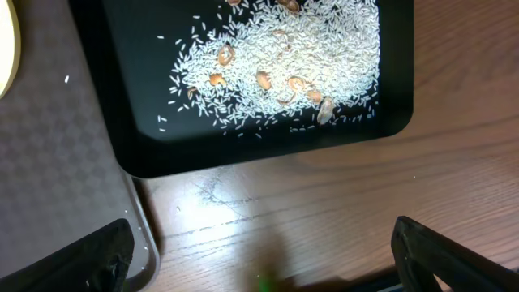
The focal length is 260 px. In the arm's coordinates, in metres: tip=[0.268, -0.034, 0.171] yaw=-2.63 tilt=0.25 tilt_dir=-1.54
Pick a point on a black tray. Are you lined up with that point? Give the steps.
Black tray: pixel (130, 57)
Where the gripper would land: (236, 142)
Gap right in the image ≈ -0.098 m
Gap up in the image ≈ 0.083 m
Image right, in the arm's axes = (cos(yaw), sin(yaw)) = (cos(-2.63), sin(-2.63)) = (-0.872, -0.490)
Image up, in the arm's axes = (-sin(yaw), cos(yaw)) = (0.490, -0.872)
Move = gap right × image right + gap up × image up = -0.098 × (-0.872, -0.490) + 0.083 × (0.490, -0.872) = (0.126, -0.024) m
New position = tip + move = (0.268, -0.034) + (0.126, -0.024) = (0.394, -0.058) m
Distance to move = √(0.126² + (-0.024)²) = 0.128 m
Lined up (within 0.02 m)? 0.128 ≥ 0.02, so no
